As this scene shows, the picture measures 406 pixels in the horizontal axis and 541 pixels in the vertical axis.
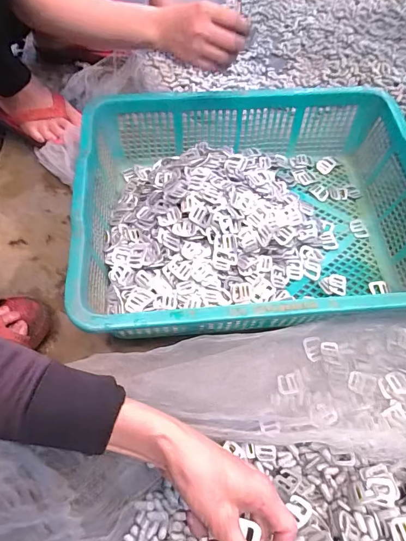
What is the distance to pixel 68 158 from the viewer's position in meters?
0.63

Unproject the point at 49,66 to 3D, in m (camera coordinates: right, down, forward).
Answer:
(-0.340, -0.453, 0.838)

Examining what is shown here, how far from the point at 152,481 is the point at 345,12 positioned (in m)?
1.08

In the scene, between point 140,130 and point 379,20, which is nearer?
point 140,130

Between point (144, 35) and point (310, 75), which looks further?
point (310, 75)

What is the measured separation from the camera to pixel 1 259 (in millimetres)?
572

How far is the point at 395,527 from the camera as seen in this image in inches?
14.04

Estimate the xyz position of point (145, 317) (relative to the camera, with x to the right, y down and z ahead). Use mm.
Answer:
(-62, 51, 408)

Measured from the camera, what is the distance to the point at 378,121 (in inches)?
24.13

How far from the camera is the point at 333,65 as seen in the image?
83.3 cm

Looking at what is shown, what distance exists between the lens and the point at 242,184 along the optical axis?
0.56 m

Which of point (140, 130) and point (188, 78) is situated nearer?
point (140, 130)

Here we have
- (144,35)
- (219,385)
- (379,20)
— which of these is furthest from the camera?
(379,20)

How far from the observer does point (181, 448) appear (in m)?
0.29

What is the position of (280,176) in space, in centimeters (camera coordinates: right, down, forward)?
(13.6, -16.5, 65.8)

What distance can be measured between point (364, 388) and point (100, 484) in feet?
1.10

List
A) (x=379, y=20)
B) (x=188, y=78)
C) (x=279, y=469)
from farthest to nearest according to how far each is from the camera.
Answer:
(x=379, y=20) > (x=188, y=78) > (x=279, y=469)

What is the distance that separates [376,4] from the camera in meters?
0.97

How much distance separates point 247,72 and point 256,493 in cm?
81.5

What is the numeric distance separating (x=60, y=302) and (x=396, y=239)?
51.6 cm

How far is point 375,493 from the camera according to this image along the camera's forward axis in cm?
37.6

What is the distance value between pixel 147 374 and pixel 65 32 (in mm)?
485

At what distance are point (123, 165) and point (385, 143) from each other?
0.44 m
